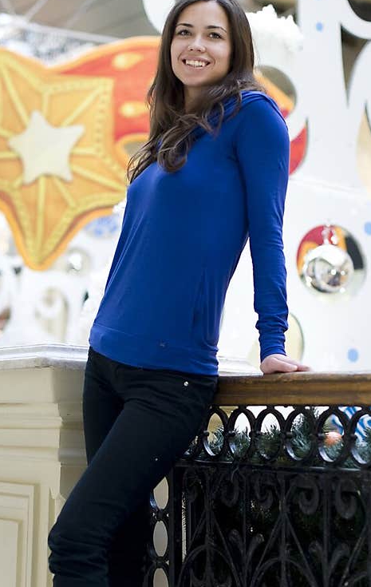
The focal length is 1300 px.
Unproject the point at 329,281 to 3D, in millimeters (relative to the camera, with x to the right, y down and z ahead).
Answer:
(706, -58, 6436)

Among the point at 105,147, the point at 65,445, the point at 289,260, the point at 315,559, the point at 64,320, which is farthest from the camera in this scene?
the point at 64,320

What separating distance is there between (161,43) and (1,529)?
136 centimetres

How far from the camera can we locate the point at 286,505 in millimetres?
2721

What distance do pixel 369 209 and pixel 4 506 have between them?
354cm

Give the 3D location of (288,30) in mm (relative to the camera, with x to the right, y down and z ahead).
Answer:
(504, -1284, 6480)

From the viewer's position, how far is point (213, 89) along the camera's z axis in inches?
116

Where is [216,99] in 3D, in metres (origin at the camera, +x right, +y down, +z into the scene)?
(0.07, -0.43, 2.91)

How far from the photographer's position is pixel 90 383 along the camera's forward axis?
294cm

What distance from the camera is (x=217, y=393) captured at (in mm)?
2952

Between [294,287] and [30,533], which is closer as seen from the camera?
[30,533]

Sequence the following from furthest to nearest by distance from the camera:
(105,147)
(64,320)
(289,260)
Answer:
(64,320)
(105,147)
(289,260)

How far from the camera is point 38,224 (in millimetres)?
10986

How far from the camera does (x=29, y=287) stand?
13.7m

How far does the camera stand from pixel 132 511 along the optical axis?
110 inches

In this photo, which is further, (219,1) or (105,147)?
(105,147)

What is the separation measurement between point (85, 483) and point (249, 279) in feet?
12.0

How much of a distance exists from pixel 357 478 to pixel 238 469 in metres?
0.43

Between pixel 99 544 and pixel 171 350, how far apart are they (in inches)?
17.3

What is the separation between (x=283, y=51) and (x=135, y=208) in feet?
12.3

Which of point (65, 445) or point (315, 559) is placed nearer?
point (315, 559)

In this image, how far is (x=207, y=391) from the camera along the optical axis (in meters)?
2.87

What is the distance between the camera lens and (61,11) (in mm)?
18897
